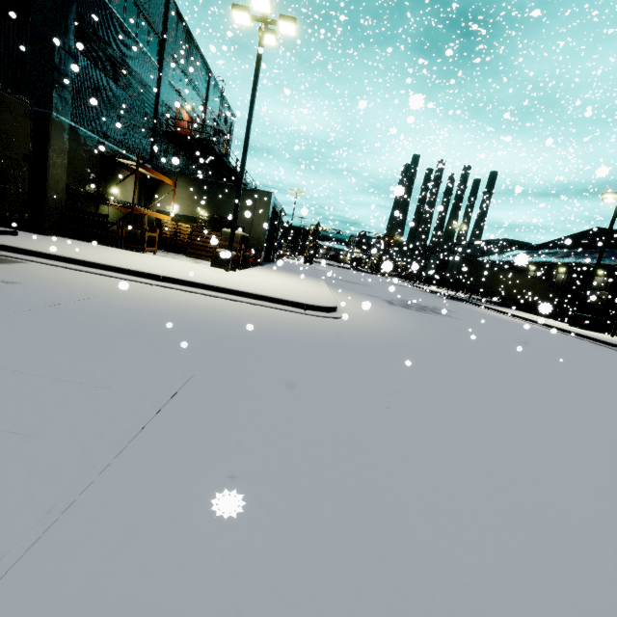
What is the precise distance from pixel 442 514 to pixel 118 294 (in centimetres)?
715

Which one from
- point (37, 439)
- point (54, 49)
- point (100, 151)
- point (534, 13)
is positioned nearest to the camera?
point (37, 439)

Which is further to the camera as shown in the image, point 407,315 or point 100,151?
point 100,151

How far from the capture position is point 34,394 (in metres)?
2.74

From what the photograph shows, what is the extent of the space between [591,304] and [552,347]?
2728 centimetres

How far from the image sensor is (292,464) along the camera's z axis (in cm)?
250

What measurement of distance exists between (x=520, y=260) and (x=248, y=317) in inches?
206

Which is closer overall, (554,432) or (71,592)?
(71,592)

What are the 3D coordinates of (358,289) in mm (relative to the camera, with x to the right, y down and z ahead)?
(3400, -1287, 21125)

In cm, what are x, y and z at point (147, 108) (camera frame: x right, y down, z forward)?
(-983, -1218, 1878)

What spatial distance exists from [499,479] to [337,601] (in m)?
2.10

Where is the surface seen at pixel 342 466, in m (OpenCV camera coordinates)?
(0.29, 1.33, 2.60)

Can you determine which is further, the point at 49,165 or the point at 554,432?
the point at 49,165

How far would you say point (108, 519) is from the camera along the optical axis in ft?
5.77

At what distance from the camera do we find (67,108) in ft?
42.5

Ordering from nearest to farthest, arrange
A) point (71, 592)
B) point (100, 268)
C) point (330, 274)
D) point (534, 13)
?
1. point (71, 592)
2. point (534, 13)
3. point (100, 268)
4. point (330, 274)

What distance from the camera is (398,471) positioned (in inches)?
105

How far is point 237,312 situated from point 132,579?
6051mm

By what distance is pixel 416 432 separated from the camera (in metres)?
3.41

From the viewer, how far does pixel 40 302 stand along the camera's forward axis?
5.26 meters

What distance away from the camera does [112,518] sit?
1.77 meters

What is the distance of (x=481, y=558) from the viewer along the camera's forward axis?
1.98 metres

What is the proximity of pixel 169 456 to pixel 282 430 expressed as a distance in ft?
3.33
